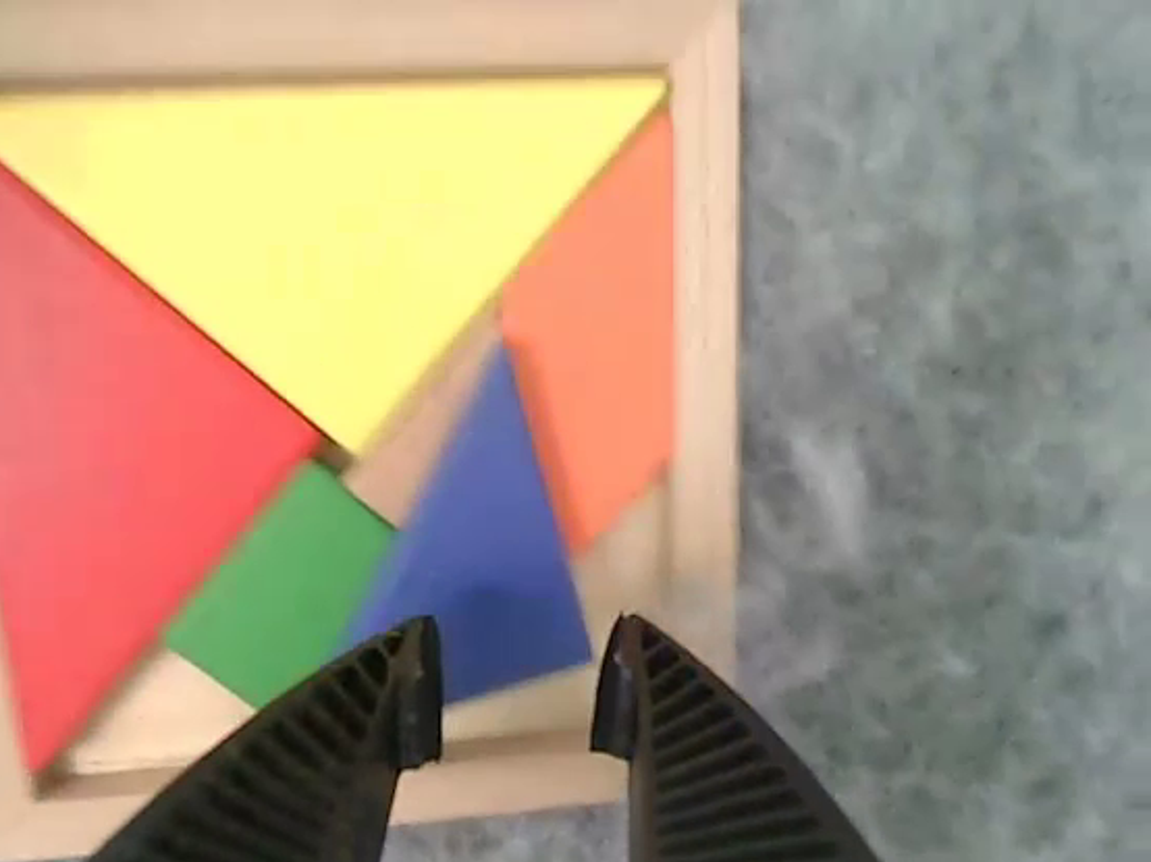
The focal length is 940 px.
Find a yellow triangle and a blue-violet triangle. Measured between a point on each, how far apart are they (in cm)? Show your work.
Yellow triangle: pixel (323, 231), depth ≈ 13.7 cm
Blue-violet triangle: pixel (476, 563), depth ≈ 14.7 cm
Gap in the image plane ≈ 5.4 cm
Depth gap = 14.7 - 13.7 = 1.0 cm
Distance = sqrt(gap in the image plane^2 + depth gap^2) = sqrt(5.4^2 + 1.0^2) = 5.5 cm
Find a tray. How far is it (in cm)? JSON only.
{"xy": [713, 374], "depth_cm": 14.8}
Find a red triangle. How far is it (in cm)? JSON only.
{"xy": [52, 437], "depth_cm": 13.7}
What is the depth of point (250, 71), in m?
0.131
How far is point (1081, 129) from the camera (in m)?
0.150
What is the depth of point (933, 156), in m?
0.149
